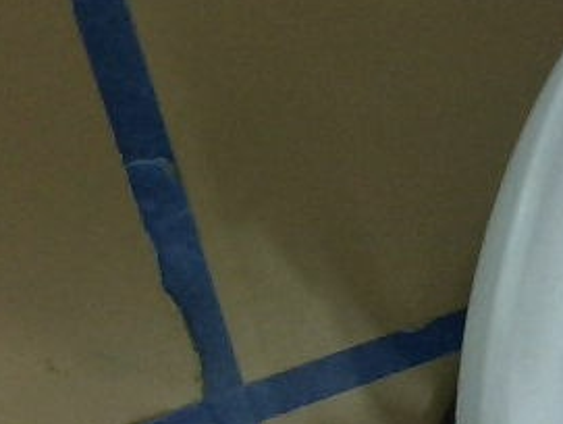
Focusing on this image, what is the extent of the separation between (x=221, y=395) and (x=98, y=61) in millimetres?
75

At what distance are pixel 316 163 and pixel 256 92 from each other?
2.0 cm

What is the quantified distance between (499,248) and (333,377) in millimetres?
75

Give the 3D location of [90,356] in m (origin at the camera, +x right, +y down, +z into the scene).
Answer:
(-0.038, 0.029, 0.203)

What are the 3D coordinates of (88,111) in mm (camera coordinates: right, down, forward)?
(-37, -19, 189)

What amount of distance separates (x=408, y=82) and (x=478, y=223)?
0.121 ft

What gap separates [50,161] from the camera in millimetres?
191

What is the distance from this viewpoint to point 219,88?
19.3 centimetres

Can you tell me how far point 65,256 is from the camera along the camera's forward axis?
19.6 centimetres

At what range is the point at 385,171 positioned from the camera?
204 millimetres

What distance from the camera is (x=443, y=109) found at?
0.203 m

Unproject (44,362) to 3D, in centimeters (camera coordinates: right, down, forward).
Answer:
(-4.7, 3.0, 20.2)

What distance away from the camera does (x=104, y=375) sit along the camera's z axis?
0.672 ft

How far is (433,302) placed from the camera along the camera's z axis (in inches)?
8.47

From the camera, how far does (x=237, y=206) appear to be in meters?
0.200

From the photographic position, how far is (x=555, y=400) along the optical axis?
0.569 feet
